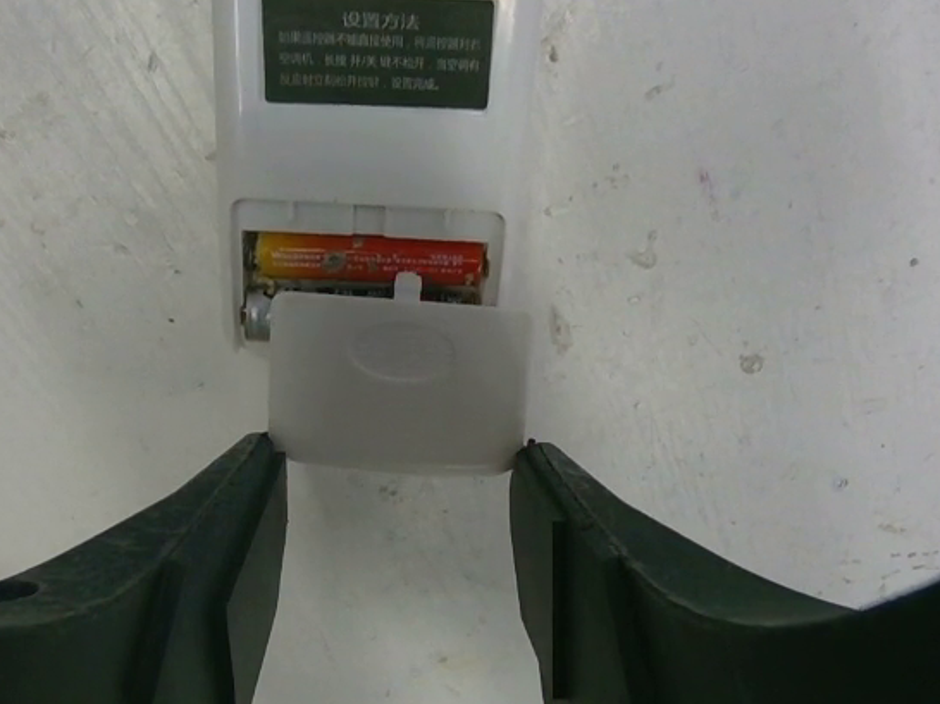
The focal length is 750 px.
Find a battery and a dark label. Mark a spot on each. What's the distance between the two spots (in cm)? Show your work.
Battery: pixel (355, 259), depth ≈ 13.8 cm
Dark label: pixel (360, 49), depth ≈ 12.1 cm
Gap across the image ≈ 3.2 cm
Depth gap = 13.8 - 12.1 = 1.7 cm
Total distance = sqrt(gap across the image^2 + depth gap^2) = sqrt(3.2^2 + 1.7^2) = 3.6 cm
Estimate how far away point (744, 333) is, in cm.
16.4
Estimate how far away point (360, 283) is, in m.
0.142
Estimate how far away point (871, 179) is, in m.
0.151
